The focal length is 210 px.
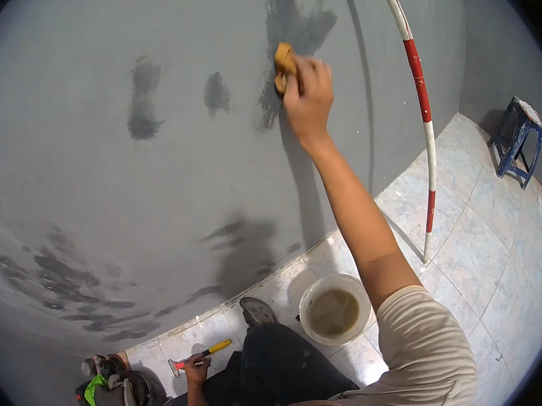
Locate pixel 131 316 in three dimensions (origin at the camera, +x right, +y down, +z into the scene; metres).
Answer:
(-0.496, 0.420, 0.541)

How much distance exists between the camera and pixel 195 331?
2.365ft

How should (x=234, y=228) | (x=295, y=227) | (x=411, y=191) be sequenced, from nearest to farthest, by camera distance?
(x=234, y=228) < (x=295, y=227) < (x=411, y=191)

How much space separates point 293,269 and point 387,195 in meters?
0.531

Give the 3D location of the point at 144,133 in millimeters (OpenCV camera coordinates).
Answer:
(-190, -105, 260)

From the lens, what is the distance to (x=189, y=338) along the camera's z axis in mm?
705

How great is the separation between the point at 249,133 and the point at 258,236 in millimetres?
308

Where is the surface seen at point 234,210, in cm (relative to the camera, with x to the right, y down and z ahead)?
(-8.3, 1.7, 46.5)

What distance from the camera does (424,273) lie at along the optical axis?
0.601m

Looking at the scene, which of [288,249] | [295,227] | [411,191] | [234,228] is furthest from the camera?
[411,191]

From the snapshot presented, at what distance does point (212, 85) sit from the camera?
27.0 cm

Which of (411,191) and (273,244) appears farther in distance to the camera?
(411,191)

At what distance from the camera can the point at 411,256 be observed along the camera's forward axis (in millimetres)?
664

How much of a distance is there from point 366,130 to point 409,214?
477mm

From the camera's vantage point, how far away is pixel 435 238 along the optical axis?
0.656 metres

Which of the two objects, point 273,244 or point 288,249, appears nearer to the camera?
point 273,244

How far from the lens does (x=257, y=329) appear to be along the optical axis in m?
0.521

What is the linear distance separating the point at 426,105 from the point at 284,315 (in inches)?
30.37

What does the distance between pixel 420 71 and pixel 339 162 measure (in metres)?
0.256

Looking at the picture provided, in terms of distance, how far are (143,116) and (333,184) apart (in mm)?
317

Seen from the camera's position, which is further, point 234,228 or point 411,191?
point 411,191

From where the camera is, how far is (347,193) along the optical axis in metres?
0.331

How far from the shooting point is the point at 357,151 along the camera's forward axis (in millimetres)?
568
